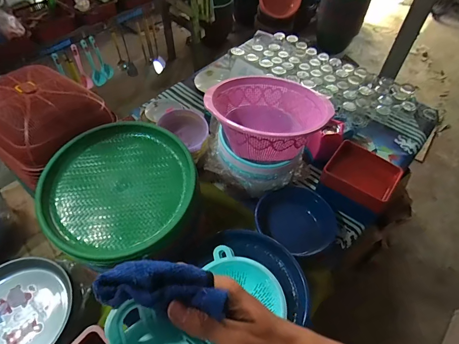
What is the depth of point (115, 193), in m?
0.766
